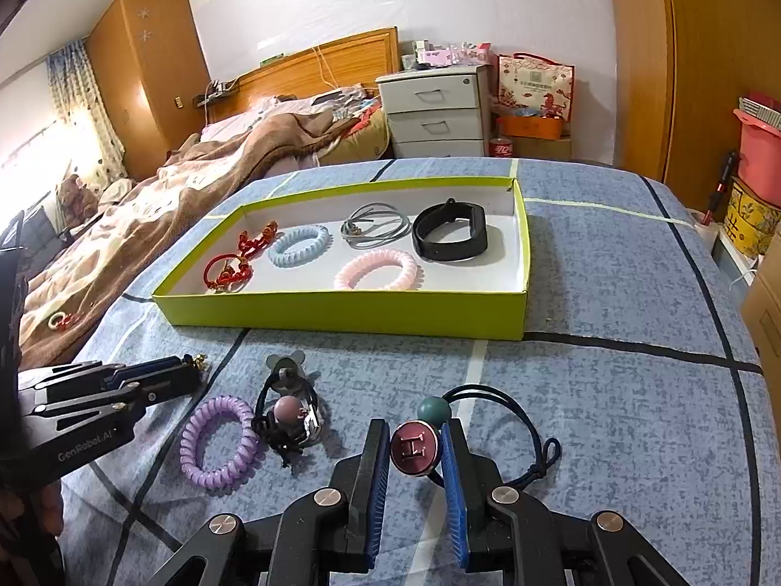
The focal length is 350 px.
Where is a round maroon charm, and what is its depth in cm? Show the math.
Location: (415, 444)
Endpoints: (414, 420), (414, 475)
Size in pixels = 475 - 420 = 55 px
Physical size ~ 1.8 cm
Depth = focal length * physical size / size in pixels = 350 * 1.8 / 55 = 11.5 cm
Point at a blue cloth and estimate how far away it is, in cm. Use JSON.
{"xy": [636, 363], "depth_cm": 15.1}
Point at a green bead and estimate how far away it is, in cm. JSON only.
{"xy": [434, 411], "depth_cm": 12.6}
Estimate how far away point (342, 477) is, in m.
0.086
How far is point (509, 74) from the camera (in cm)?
112.1
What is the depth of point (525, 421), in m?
0.142
